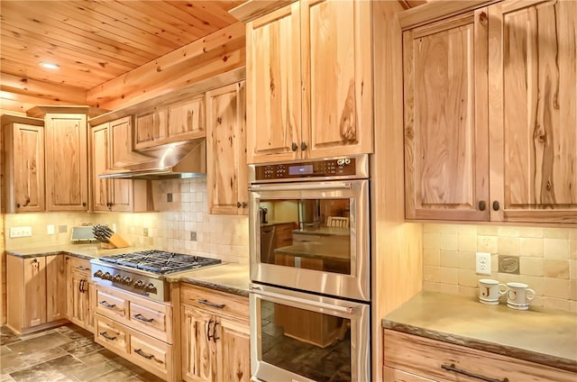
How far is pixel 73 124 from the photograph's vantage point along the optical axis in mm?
4047

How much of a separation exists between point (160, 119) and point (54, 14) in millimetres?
1090

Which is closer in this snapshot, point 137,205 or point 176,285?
point 176,285

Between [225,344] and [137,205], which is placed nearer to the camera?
[225,344]

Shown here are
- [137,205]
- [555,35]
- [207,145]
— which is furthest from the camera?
[137,205]

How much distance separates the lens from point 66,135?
4027 mm

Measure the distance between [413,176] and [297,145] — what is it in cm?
65

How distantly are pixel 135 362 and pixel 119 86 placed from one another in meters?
3.05

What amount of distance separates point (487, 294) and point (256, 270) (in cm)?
127

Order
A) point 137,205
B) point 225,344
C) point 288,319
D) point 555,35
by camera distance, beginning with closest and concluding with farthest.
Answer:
point 555,35 < point 288,319 < point 225,344 < point 137,205

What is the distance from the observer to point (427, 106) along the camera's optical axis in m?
1.77

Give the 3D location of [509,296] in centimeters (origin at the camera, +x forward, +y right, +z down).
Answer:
(177, 116, 55)

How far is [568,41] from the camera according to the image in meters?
1.44

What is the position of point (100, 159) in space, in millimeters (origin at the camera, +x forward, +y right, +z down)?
(3926, -2175, -360)

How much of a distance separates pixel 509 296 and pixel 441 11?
4.96ft

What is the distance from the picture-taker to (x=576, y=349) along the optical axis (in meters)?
1.28

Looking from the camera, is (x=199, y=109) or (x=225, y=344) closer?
(x=225, y=344)

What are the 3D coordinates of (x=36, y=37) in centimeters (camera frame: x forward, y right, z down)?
(305, -227, -138)

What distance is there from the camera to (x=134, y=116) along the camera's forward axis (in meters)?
3.40

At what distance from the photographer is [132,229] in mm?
4062

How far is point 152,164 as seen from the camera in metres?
2.83

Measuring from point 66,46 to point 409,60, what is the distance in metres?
3.17

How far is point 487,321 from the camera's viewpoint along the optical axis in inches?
62.5
